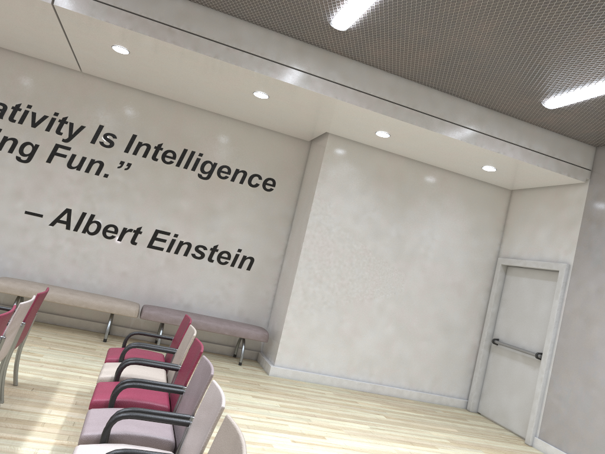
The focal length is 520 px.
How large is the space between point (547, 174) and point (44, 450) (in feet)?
21.2

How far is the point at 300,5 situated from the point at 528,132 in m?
3.45

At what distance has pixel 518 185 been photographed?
26.0 ft

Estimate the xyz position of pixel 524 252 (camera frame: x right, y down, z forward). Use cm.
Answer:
(330, 37, 777)

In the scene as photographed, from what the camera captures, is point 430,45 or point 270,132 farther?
point 270,132

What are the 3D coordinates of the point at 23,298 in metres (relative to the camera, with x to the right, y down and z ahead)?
(-3.73, 0.95, 7.00)

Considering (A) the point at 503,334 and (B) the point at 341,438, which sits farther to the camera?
(A) the point at 503,334

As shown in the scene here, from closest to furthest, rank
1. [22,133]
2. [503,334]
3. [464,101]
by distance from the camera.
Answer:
[464,101] < [22,133] < [503,334]

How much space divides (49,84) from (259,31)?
11.3ft

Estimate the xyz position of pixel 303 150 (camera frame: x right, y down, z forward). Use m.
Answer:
(0.02, -1.22, 8.31)

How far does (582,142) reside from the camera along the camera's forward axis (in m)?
6.89

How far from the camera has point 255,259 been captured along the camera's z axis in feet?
26.6

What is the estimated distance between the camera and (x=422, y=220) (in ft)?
26.1

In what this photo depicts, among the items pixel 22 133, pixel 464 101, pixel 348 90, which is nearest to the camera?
pixel 348 90

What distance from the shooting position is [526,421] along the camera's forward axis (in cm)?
703

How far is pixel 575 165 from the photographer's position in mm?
6899

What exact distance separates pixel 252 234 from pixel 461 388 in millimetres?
4017

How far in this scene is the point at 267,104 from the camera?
677 centimetres

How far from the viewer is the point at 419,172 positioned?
26.0 ft

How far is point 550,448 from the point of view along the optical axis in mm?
6456

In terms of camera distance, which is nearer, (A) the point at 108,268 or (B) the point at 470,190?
(A) the point at 108,268

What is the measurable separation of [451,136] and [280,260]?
10.7ft

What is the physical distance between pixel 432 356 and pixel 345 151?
338 cm
